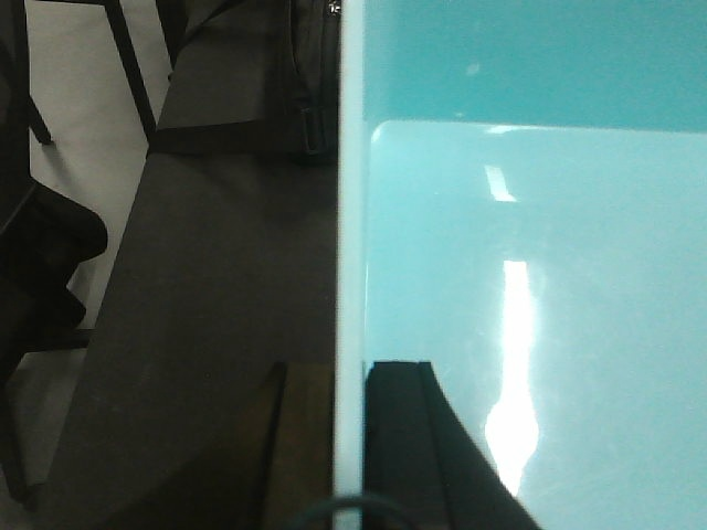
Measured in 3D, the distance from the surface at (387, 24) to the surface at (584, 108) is 8 cm.
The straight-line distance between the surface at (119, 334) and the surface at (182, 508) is 45 cm.
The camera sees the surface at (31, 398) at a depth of 124 cm.
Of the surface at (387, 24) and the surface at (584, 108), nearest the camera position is the surface at (387, 24).
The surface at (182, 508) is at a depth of 7 cm.
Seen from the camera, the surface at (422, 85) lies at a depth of 19 cm.
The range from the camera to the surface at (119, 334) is 48 cm.
